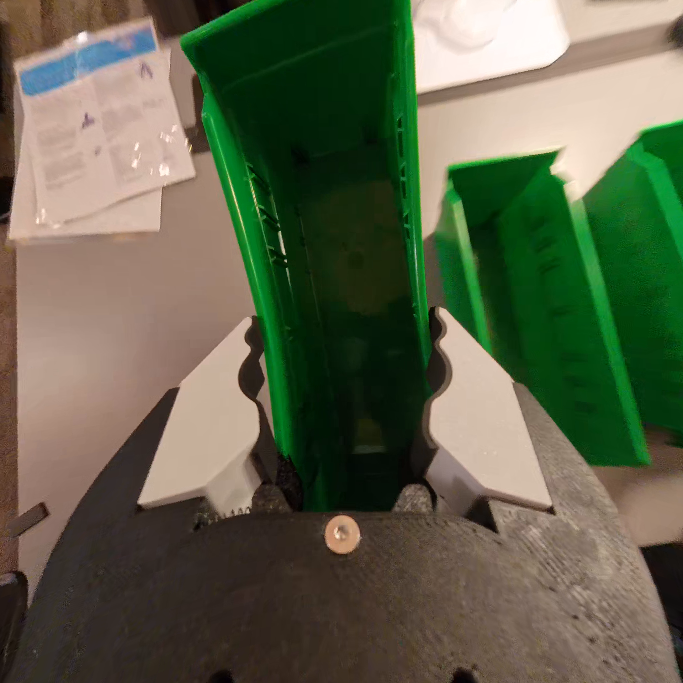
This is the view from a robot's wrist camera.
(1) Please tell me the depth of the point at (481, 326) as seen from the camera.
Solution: Close to 243 millimeters.
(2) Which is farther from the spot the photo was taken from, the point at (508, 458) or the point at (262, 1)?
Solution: The point at (262, 1), by depth.
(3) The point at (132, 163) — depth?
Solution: The camera is 399 millimeters from the point at (132, 163).
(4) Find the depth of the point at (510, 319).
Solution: The point at (510, 319) sits about 342 millimeters away.
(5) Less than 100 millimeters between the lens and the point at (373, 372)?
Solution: no
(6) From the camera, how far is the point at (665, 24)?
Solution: It's roughly 375 millimeters from the lens.
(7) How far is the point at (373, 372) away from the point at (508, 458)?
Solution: ~162 millimeters
